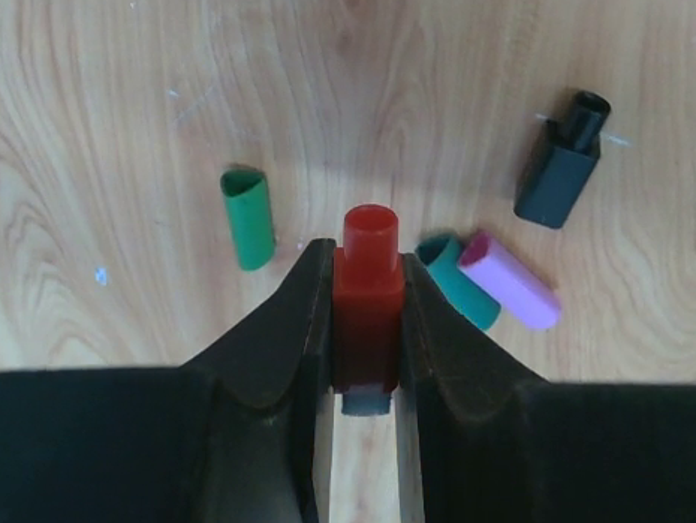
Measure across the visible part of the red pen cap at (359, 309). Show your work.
Physical size ≈ 1.1 cm
Endpoints: (333, 309), (401, 309)
Size in pixels = 401 − 333 = 68 px
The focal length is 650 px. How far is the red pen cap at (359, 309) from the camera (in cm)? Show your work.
Distance = focal length × physical size / size in pixels = 650 × 1.1 / 68 = 10.5 cm
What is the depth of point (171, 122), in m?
0.182
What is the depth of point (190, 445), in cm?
3.8
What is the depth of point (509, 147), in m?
0.161
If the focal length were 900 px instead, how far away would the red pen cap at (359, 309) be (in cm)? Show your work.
Distance = focal length × physical size / size in pixels = 900 × 1.1 / 68 = 14.6 cm
